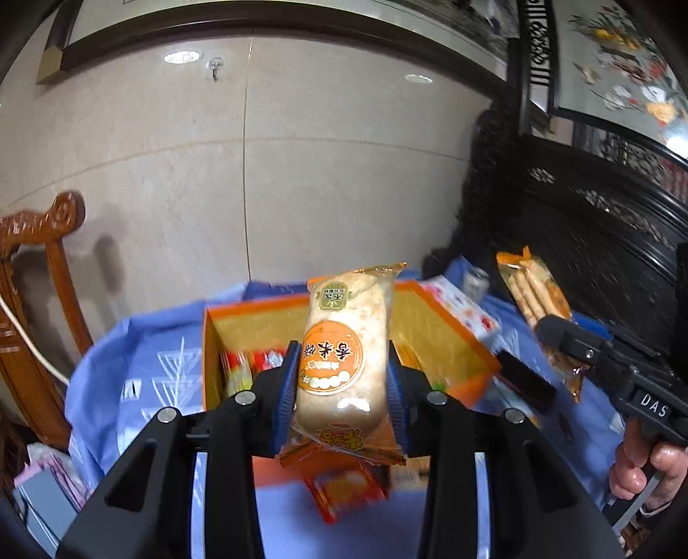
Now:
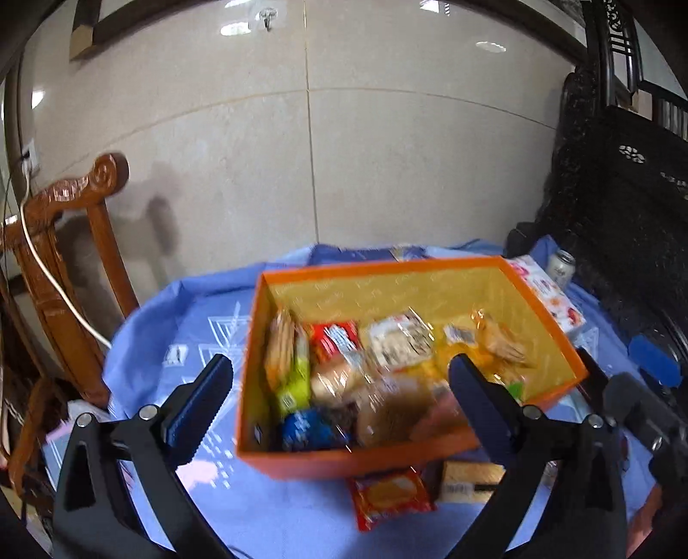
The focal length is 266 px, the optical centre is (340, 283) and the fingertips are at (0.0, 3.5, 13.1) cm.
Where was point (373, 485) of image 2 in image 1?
[328, 483]
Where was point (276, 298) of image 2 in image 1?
[219, 331]
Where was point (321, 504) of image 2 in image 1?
[286, 505]
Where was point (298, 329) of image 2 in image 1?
[240, 357]
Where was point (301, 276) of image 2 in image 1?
[240, 310]
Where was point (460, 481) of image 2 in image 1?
[406, 470]
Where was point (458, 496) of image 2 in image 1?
[406, 483]
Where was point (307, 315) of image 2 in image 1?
[247, 345]
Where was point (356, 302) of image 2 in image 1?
[288, 330]
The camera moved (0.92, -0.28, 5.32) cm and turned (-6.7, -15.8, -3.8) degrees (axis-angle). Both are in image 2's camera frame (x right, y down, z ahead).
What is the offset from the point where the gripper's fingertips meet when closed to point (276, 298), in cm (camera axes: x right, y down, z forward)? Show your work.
In image 1: (219, 331)
Lens distortion: too large to triangulate
Depth by eye ≈ 33.6 cm
Right of the camera ≈ -8.3 cm
Down from the camera ≈ 1.9 cm
From the fingertips = (right, down, depth) - fingertips = (-8.3, 1.9, 33.6) - (0.0, 3.5, 13.1) = (-8.3, -1.6, 20.5) cm
Between the fingers? no
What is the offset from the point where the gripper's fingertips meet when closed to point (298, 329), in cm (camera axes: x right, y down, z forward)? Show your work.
In image 1: (240, 357)
Lens distortion: too large to triangulate
Depth by eye ≈ 31.1 cm
Right of the camera ≈ -5.0 cm
Down from the camera ≈ 5.5 cm
From the fingertips = (right, down, depth) - fingertips = (-5.0, 5.5, 31.1) - (0.0, 3.5, 13.1) = (-5.0, 2.0, 18.0) cm
Between the fingers? no
